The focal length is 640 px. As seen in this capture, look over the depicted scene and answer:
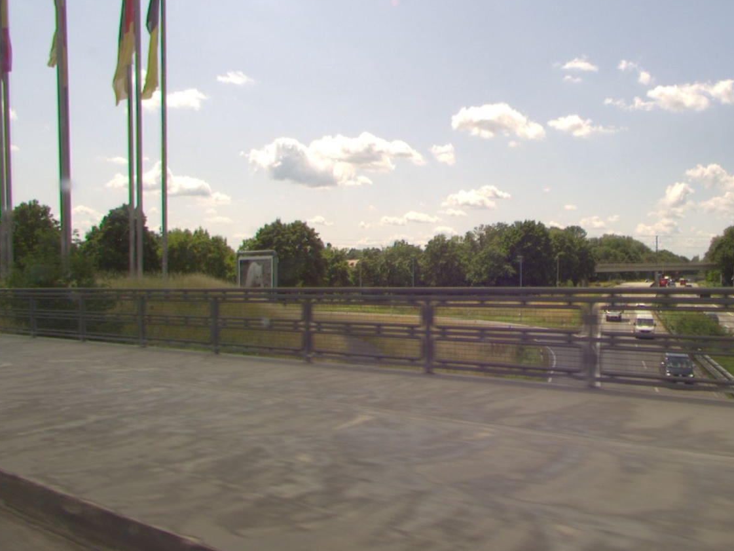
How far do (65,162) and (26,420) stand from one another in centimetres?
3190

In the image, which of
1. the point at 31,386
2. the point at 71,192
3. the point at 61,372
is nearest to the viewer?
the point at 31,386

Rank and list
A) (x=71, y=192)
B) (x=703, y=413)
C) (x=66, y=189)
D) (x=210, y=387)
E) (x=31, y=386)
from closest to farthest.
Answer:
(x=210, y=387), (x=31, y=386), (x=703, y=413), (x=66, y=189), (x=71, y=192)

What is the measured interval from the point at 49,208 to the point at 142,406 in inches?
3455

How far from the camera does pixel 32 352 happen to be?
12151 mm

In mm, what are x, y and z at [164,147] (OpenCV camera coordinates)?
(-11853, -7329, 40762)

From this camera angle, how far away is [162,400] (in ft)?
23.4

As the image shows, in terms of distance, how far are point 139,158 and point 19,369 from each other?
2907cm

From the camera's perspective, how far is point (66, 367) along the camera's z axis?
9.92 metres

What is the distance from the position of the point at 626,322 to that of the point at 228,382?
4.74 m

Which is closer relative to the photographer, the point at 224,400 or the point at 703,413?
the point at 224,400

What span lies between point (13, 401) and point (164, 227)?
34604 millimetres

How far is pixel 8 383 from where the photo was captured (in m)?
8.82

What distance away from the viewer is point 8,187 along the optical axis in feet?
120

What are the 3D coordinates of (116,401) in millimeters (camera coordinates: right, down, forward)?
(-2606, 1285, 7291)

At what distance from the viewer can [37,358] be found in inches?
439

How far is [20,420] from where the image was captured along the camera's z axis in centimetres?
654

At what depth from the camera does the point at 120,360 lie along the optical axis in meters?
10.6

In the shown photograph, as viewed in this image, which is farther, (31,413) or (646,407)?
(646,407)

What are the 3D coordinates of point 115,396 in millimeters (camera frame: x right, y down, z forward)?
(-2699, 1278, 7536)

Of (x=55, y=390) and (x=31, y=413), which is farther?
(x=55, y=390)

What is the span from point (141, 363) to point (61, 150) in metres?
29.2

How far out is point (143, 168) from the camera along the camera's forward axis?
37419 millimetres
